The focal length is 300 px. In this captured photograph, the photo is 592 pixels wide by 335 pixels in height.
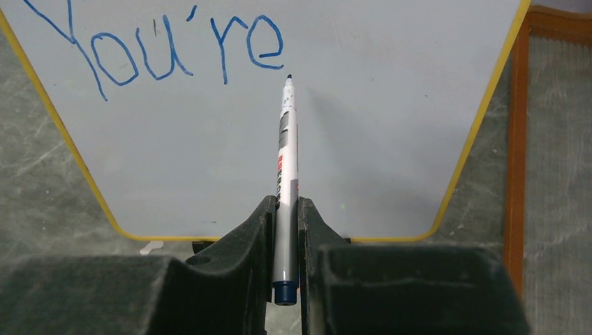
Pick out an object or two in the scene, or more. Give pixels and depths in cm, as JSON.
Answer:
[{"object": "board", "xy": [391, 105], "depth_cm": 23.2}, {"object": "white marker", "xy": [286, 160], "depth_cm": 15.3}]

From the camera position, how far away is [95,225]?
1.188 ft

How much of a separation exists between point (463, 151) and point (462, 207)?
0.490ft

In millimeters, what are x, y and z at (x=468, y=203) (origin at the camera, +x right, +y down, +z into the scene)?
(210, 47, 379)

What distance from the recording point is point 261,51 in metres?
0.21

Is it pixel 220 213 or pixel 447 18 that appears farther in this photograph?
pixel 220 213

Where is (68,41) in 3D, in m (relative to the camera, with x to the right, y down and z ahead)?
(-0.161, -0.086, 0.207)

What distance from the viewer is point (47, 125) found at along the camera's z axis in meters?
0.40

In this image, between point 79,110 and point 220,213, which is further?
point 220,213

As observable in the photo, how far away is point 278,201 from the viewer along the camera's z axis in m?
0.14

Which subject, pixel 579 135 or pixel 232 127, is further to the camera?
pixel 579 135

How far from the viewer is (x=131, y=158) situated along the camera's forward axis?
269 millimetres

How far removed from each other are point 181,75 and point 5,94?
364 millimetres

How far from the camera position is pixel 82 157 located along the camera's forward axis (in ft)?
0.88

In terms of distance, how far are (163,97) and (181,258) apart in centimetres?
20.6

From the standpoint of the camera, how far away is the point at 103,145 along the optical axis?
0.26 meters

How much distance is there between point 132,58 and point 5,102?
336 mm

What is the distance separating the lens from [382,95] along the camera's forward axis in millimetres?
228
